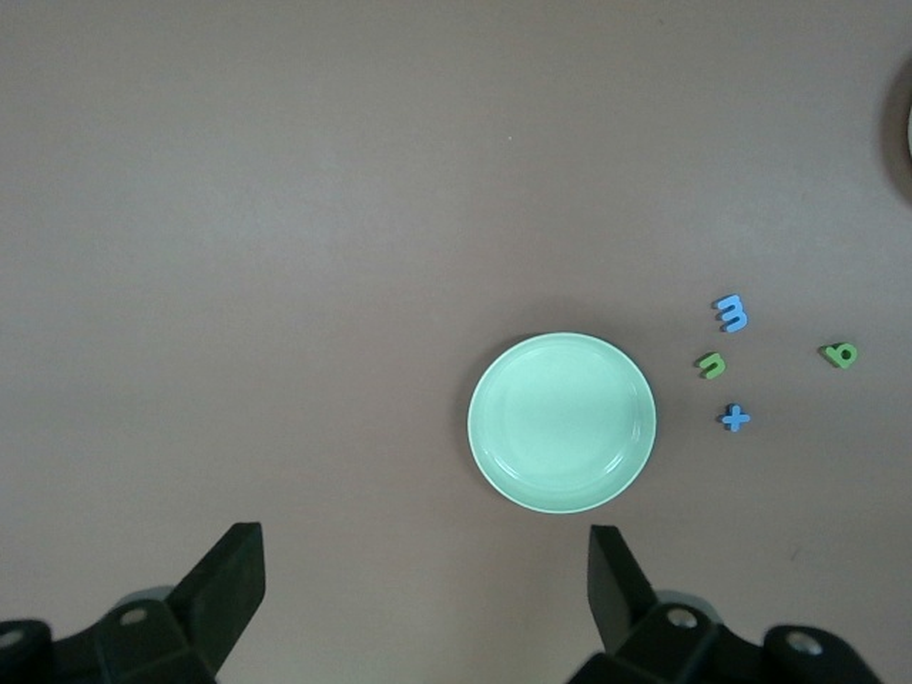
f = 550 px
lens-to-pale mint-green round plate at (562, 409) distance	60.9 centimeters.
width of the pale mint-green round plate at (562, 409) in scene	19.8 centimeters.
